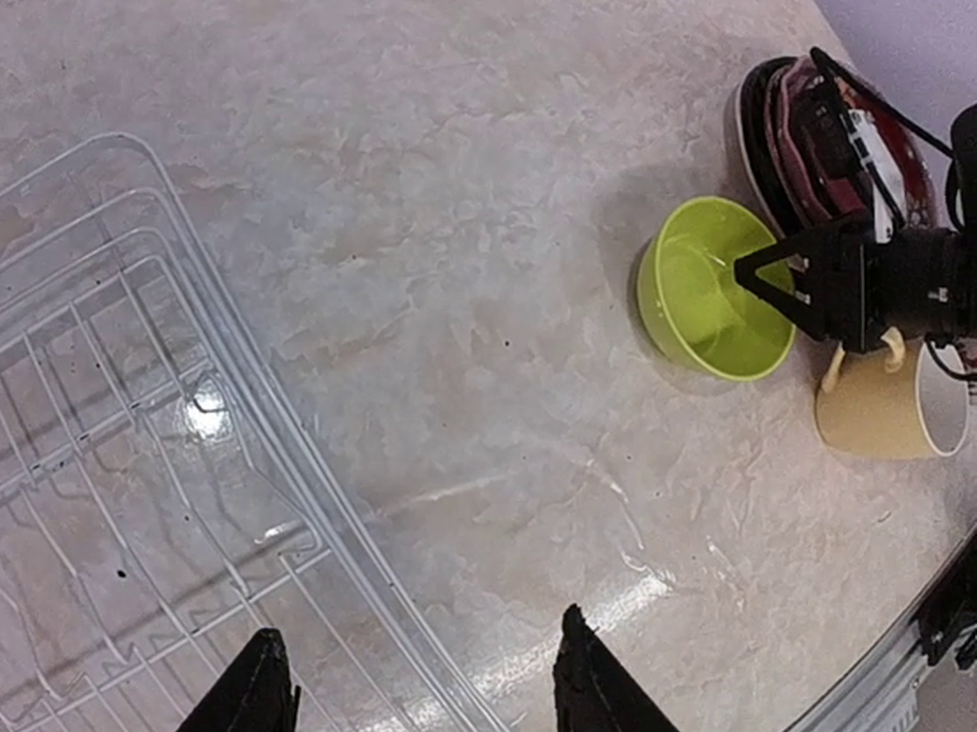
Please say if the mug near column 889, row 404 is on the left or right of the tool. Right.
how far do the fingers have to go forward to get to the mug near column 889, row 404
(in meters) 0.204 meters.
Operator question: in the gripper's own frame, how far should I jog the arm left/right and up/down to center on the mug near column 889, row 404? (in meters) Right: 0.304 meters, then down: 0.086 meters.
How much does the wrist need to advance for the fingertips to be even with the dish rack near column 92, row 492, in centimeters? 16.2 centimeters.
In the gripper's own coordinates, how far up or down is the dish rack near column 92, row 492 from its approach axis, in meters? Down: 0.107 meters.
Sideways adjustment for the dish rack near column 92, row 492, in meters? Left: 0.166 meters.
